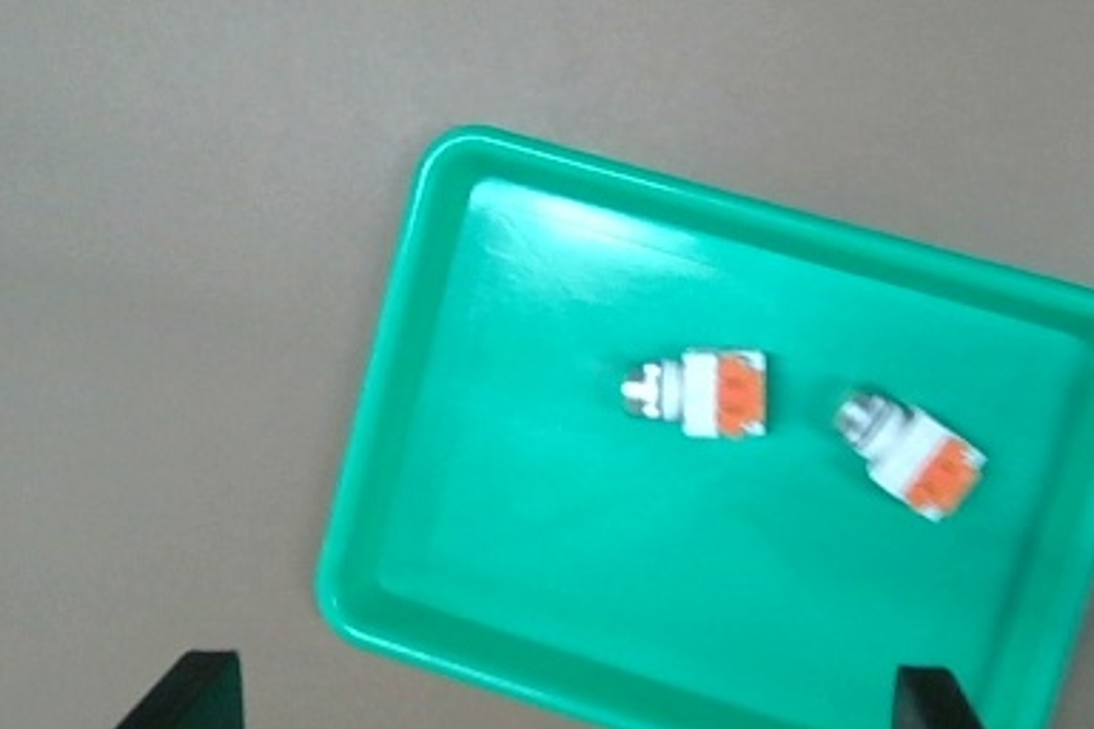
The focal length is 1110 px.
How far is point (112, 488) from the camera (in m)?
0.556
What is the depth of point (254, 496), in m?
0.547
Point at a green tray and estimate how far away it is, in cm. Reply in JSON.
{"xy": [545, 528], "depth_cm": 53.0}
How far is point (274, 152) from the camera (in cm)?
53.5
